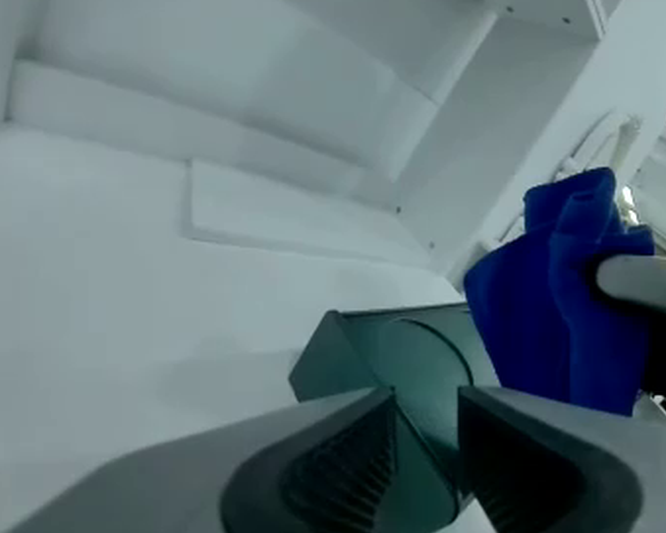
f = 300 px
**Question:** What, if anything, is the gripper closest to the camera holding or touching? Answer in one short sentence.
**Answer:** It doesn't seem to be holding anything, though its fingers are in front of a dark green, box-like object.

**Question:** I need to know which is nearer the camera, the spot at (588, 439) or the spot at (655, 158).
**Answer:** The spot at (588, 439)

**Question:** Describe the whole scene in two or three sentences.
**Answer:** Two gripper fingers with dark tips reach in from the bottom of the view toward a dark green, box-like object with a curved outline on its face. A piece of blue cloth is on the right, next to a pale, rounded object. White surfaces and panels fill most of the background.

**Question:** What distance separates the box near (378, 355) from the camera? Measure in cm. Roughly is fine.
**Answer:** 20 cm

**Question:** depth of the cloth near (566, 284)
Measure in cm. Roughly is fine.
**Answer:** 12 cm

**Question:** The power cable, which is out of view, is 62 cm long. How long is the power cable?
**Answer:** 62 cm

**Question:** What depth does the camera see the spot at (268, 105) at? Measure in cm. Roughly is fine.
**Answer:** 46 cm

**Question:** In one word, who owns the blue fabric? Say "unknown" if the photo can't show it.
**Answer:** Unknown

